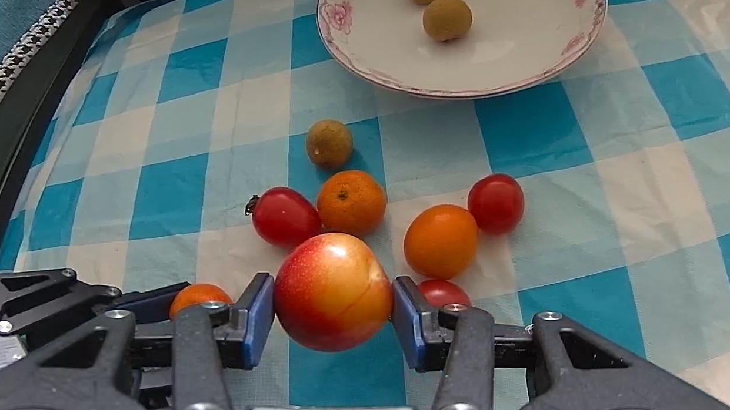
how wide the red-yellow apple is? A rough figure will do.

4 cm

Determine the distance from the red-yellow apple at [333, 291] to the flowered white plate at [551, 69]. A rough figure will do.

15 cm

depth check: the red-yellow apple vs the flowered white plate, which is farther

The flowered white plate

